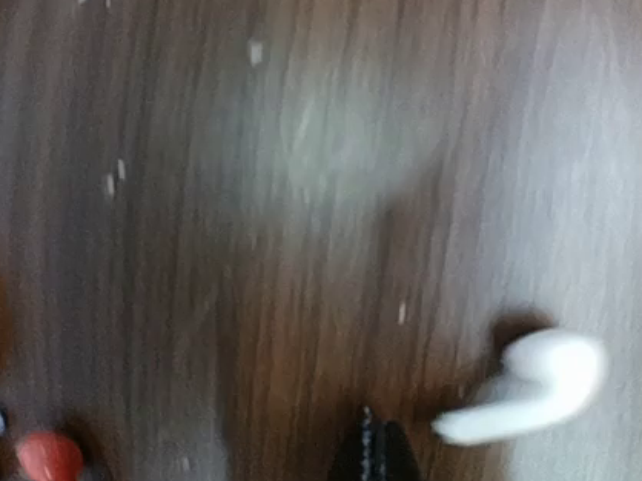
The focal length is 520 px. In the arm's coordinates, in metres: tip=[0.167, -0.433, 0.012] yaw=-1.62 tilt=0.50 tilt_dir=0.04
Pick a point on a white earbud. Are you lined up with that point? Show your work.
White earbud: pixel (556, 368)
Going straight down, the gripper lands at: (376, 435)
Error right in the image ≈ 0.035 m
Error up in the image ≈ 0.016 m
Image right, in the arm's axes = (cos(yaw), sin(yaw)) = (cos(-1.62), sin(-1.62)) = (-0.049, -0.999)
Image up, in the arm's axes = (-sin(yaw), cos(yaw)) = (0.999, -0.049)
Move = error right × image right + error up × image up = 0.035 × (-0.049, -0.999) + 0.016 × (0.999, -0.049) = (0.014, -0.036) m
Target = tip + move = (0.167, -0.433) + (0.014, -0.036) = (0.181, -0.469) m
Length of the move = √(0.014² + (-0.036)²) = 0.039 m
Lined up (within 0.02 m)? 0.039 ≥ 0.02, so no
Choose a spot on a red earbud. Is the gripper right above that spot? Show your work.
Red earbud: pixel (51, 458)
Going straight down, the gripper lands at: (376, 435)
Error right in the image ≈ -0.073 m
Error up in the image ≈ -0.012 m
Image right, in the arm's axes = (cos(yaw), sin(yaw)) = (cos(-1.62), sin(-1.62)) = (-0.049, -0.999)
Image up, in the arm's axes = (-sin(yaw), cos(yaw)) = (0.999, -0.049)
Move = error right × image right + error up × image up = -0.073 × (-0.049, -0.999) + (-0.012) × (0.999, -0.049) = (-0.008, 0.074) m
Target = tip + move = (0.167, -0.433) + (-0.008, 0.074) = (0.159, -0.359) m
Length of the move = √((-0.008)² + 0.074²) = 0.074 m
Lined up (within 0.02 m)? 0.074 ≥ 0.02, so no
